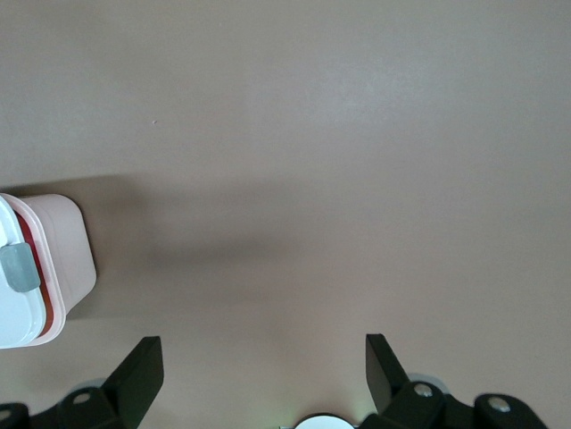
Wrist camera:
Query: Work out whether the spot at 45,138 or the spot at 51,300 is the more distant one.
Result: In terms of distance to the camera, between the spot at 45,138 and the spot at 51,300 the larger belongs to the spot at 45,138.
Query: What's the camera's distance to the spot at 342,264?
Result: The spot at 342,264 lies at roughly 0.616 m from the camera.
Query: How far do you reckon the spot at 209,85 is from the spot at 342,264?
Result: The 3D distance between the spot at 209,85 and the spot at 342,264 comes to 0.376 m.
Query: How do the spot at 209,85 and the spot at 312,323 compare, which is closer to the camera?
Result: Between the spot at 209,85 and the spot at 312,323, the lens is nearest to the spot at 209,85.
